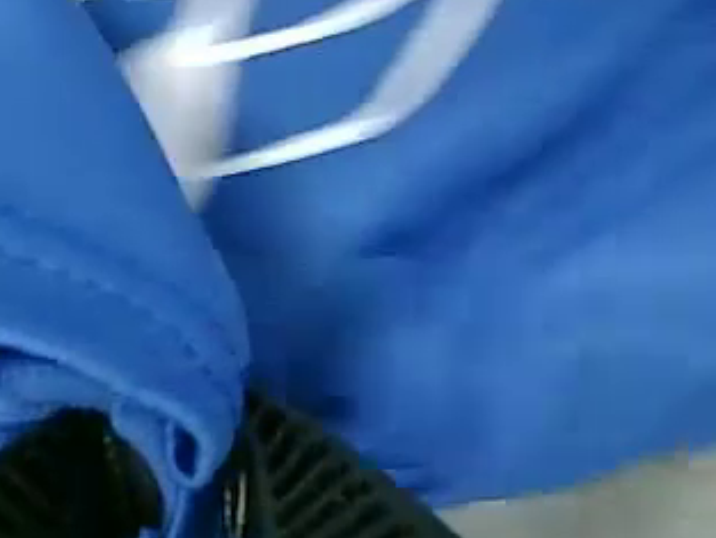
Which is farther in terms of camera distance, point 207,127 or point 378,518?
point 207,127

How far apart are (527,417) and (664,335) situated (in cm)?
2.5

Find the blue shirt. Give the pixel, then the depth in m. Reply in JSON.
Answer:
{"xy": [616, 159], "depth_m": 0.168}

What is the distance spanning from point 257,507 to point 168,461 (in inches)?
0.63

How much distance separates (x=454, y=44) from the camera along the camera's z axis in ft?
0.531

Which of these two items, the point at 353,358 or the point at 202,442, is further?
the point at 353,358

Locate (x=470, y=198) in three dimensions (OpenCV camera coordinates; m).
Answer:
(0.018, -0.011, 0.168)

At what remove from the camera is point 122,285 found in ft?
0.388

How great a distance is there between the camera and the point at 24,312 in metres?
0.110

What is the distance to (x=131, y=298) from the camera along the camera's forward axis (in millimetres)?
118

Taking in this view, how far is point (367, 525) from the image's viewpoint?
0.100 metres

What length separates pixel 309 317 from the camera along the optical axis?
0.557 ft

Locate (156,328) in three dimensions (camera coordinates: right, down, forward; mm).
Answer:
(-23, 7, 118)

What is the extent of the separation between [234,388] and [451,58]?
0.222ft

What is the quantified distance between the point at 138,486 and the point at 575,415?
81 mm

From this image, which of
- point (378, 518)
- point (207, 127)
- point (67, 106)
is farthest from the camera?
point (207, 127)

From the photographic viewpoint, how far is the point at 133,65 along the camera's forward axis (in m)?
0.159

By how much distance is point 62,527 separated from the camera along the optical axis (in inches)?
3.92
